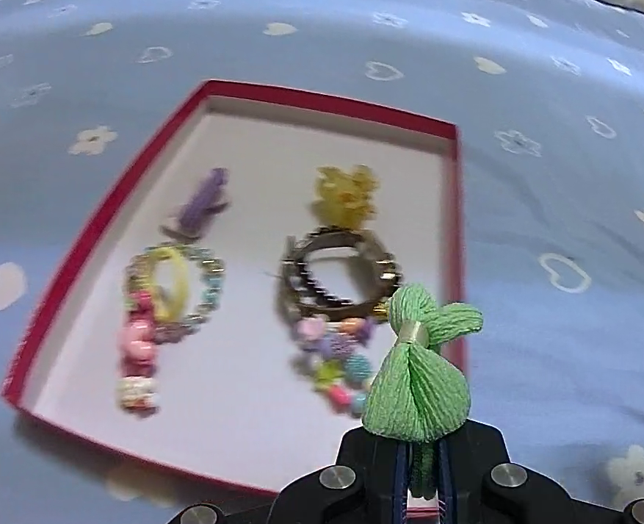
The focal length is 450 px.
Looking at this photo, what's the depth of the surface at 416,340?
roughly 10.5 centimetres
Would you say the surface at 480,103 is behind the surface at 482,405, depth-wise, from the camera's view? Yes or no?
yes
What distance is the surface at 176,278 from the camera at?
roughly 22.0 centimetres
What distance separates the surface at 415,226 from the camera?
roughly 29.2 centimetres
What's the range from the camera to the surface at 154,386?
roughly 20.7 centimetres
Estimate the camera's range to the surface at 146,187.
roughly 29.3 centimetres
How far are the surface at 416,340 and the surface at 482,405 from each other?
roughly 13.0 centimetres
